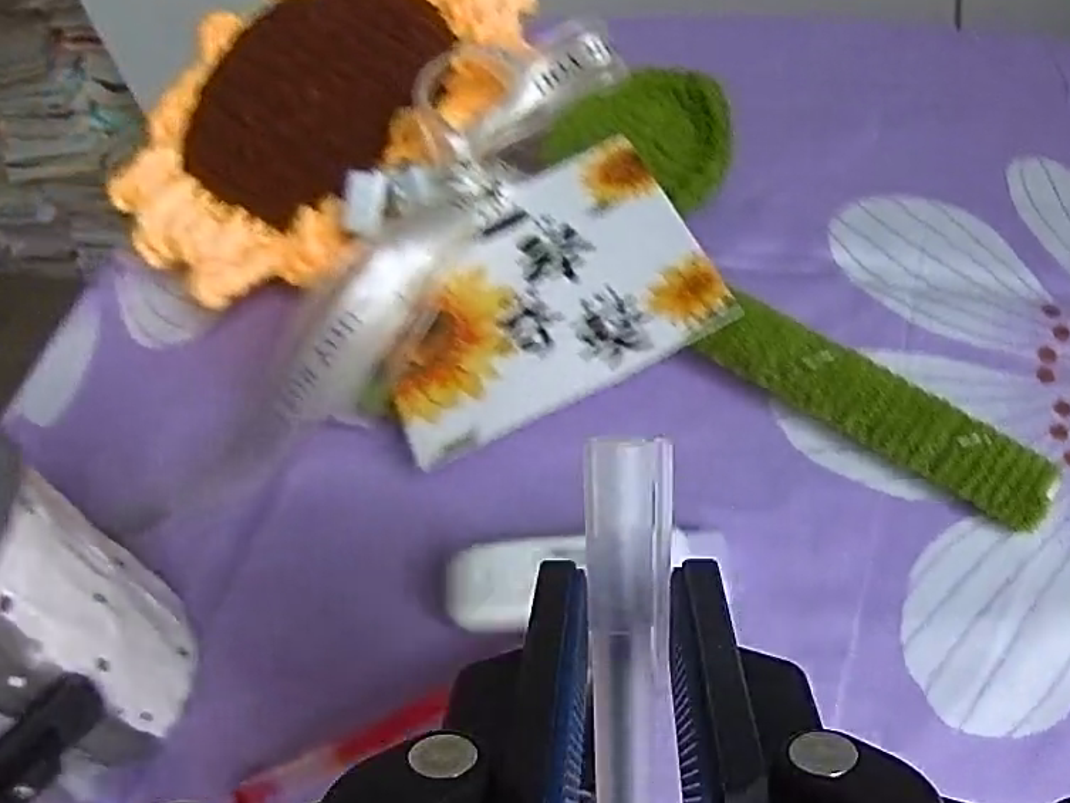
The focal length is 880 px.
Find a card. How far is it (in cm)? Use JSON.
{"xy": [587, 282], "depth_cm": 28.1}
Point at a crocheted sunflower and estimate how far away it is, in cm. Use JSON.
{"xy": [294, 95], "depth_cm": 31.9}
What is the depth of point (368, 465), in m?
0.288
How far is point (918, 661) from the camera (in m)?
0.216
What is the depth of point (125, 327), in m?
0.364
